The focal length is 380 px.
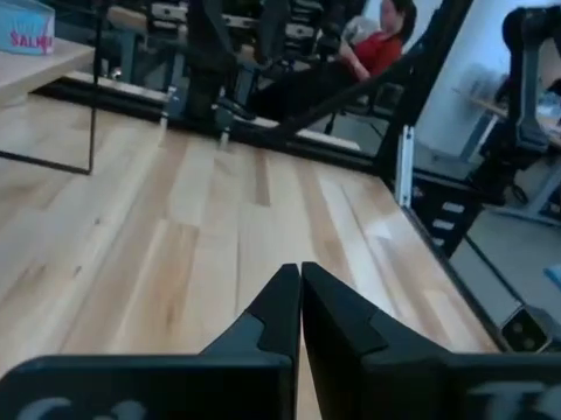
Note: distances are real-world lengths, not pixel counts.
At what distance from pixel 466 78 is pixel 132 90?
361.3cm

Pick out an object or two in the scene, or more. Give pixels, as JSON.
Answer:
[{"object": "person", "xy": [378, 47]}]

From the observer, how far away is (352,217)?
0.55 m

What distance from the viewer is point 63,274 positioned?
0.999 feet

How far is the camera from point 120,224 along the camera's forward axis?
0.38 m

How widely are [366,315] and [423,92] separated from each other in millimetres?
711

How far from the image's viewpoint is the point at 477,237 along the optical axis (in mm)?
2715

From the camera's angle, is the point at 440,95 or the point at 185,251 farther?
the point at 440,95

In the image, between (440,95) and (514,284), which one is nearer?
(514,284)

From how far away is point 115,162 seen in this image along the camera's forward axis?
491 millimetres

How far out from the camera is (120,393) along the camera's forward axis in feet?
0.12

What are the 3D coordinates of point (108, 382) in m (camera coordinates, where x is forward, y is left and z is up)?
(0.034, 0.016, -0.016)

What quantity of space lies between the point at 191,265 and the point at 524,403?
0.34 metres

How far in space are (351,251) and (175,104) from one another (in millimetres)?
417

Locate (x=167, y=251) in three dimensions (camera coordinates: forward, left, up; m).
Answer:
(0.369, 0.112, -0.041)

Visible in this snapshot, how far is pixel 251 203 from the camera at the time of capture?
0.50m

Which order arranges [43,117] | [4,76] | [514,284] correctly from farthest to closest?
[514,284], [43,117], [4,76]

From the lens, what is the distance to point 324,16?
418 millimetres
